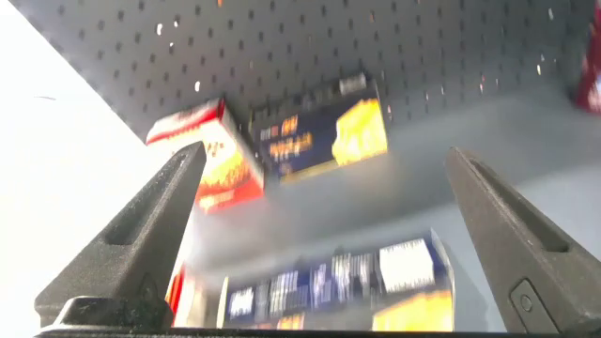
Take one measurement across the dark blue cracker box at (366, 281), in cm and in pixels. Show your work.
True span ≈ 25.0 cm
Endpoints: (224, 281), (453, 281)
Span in pixels = 453 - 224 = 229 px
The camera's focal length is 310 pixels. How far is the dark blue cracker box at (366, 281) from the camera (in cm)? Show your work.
Distance from the camera = focal length × true span / span in pixels = 310 × 25.0 / 229 = 33.8 cm
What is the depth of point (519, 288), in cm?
7.7
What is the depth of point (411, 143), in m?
0.412
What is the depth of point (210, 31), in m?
0.289
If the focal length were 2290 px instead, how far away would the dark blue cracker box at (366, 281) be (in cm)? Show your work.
Distance from the camera = focal length × true span / span in pixels = 2290 × 25.0 / 229 = 250.0 cm
